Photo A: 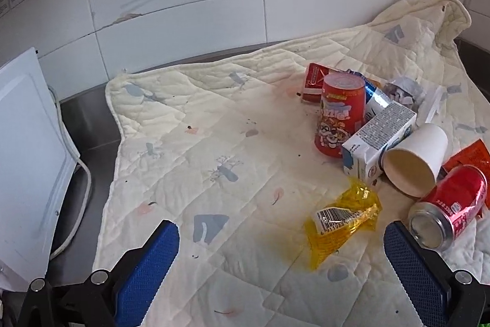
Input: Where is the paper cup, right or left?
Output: Right
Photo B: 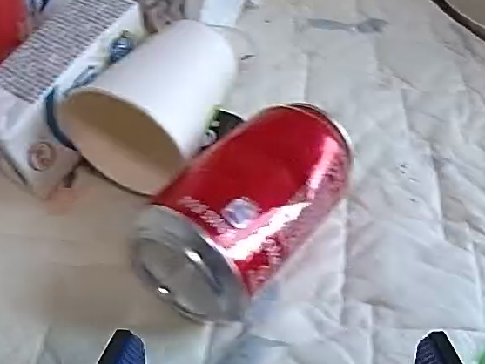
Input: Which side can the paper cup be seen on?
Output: Left
